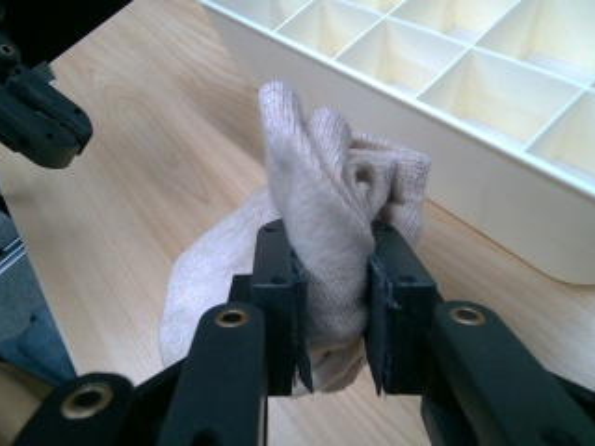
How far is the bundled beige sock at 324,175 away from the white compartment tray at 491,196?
Best guess: 4.5 in.
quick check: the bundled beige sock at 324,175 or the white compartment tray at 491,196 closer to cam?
The bundled beige sock is in front.
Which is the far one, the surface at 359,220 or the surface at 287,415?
It's the surface at 287,415.
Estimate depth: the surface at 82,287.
The depth is 10.4 in.
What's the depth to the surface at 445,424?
Approximately 2.6 in.
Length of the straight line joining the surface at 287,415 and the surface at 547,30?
~10.1 in
